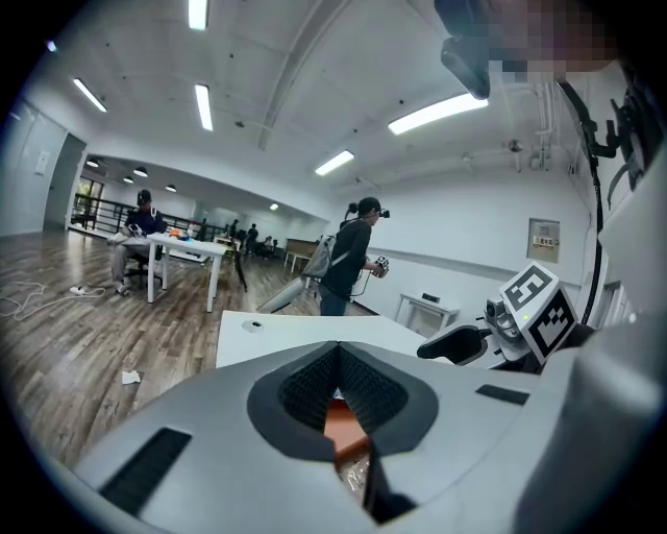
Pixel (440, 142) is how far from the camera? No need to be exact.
1.9 m

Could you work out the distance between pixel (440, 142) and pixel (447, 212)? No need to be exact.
1.2 m

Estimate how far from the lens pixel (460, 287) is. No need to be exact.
2.0 m

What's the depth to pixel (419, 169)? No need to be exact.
2.6 m

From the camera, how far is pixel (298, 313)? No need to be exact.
2.4 m

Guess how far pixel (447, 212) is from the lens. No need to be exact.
2.3 m

